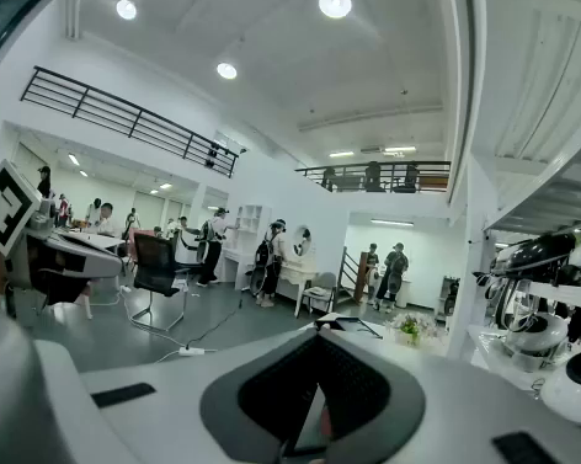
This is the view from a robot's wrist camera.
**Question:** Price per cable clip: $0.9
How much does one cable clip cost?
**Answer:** One cable clip costs $0.9.

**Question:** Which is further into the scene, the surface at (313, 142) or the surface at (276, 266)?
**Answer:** Probably the surface at (313, 142).

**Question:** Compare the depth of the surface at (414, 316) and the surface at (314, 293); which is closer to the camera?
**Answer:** The closer one is the surface at (414, 316).

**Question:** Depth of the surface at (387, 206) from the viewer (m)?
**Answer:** It's 4.13m away.

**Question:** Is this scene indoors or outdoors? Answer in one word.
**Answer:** Indoors

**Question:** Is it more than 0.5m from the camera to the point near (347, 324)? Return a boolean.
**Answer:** true

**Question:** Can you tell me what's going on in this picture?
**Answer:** A wide-angle view shows several people standing around a bright, white-walled room with desks, chairs, shelves and an upper level behind black railings.

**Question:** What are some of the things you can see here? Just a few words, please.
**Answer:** People, chairs, tables, shelves, railings, flowers, ceiling lights

